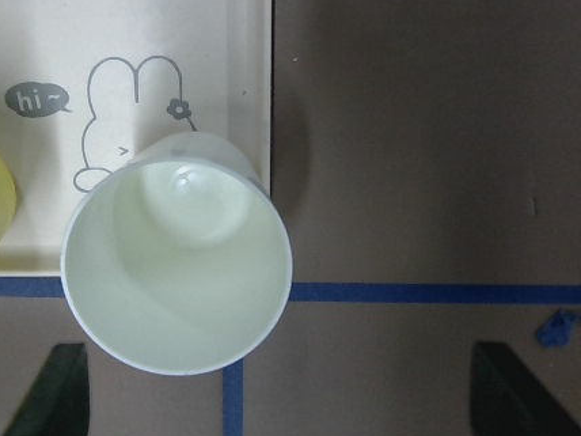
Input: How much reach is still needed along the approach axis to get level with the white cup @ (x=177, y=270)? A rough figure will do. Answer in a sentence.
Output: The white cup @ (x=177, y=270) is 4 inches ahead.
